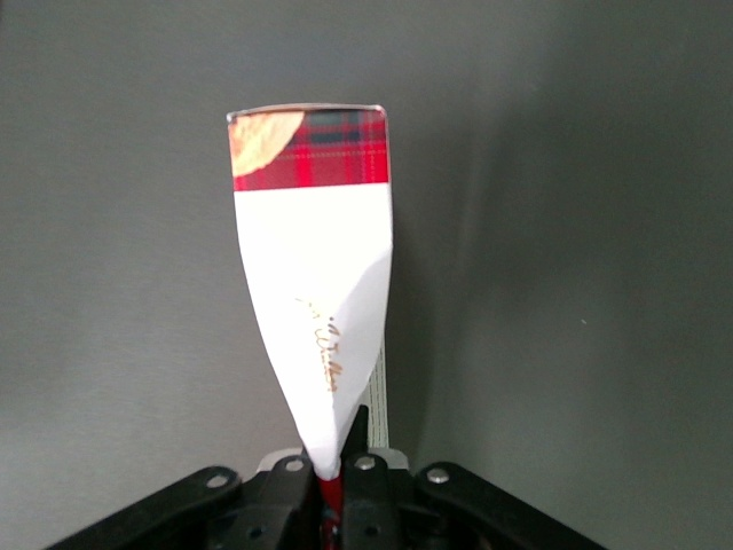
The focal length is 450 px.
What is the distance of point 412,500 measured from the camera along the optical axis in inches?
4.25

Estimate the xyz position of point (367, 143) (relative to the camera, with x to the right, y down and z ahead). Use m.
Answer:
(-0.001, -0.034, 0.111)

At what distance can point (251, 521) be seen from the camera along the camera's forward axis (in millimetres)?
88

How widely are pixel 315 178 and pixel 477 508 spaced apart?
0.277 ft

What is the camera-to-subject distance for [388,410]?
0.21 m

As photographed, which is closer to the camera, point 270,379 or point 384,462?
point 384,462

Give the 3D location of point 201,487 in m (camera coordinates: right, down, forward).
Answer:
(-0.040, 0.049, 0.106)

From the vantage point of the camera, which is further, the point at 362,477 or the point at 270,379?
the point at 270,379

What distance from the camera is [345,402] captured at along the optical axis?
118 mm

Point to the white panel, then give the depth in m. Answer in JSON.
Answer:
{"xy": [318, 309], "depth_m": 0.113}

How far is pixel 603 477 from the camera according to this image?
8.79 inches

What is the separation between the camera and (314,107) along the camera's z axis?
0.354 feet

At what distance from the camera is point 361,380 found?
12.0 centimetres

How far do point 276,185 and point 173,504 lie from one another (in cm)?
7.8

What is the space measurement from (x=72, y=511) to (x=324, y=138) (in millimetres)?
213

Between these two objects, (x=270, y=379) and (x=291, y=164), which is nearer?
(x=291, y=164)

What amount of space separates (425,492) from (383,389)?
0.11m

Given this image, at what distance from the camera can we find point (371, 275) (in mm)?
115
